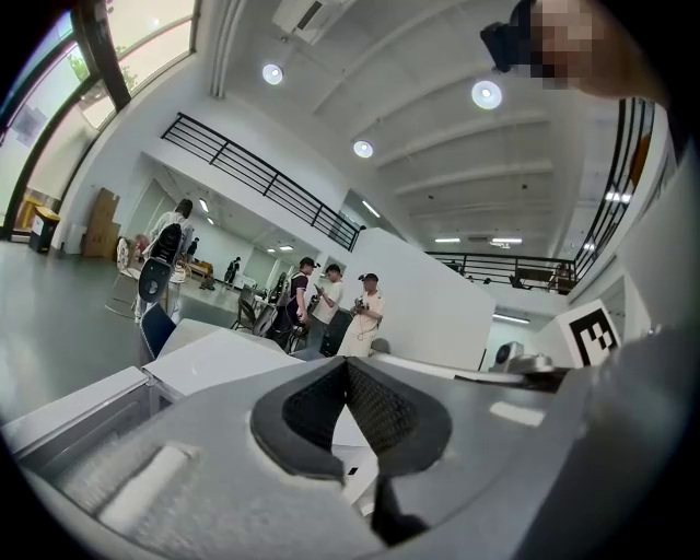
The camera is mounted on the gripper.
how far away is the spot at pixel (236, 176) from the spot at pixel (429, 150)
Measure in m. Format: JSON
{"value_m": 4.98}
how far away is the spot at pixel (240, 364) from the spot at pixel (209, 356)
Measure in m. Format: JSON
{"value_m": 0.06}
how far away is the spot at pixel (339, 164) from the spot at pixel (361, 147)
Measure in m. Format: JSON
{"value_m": 0.94}
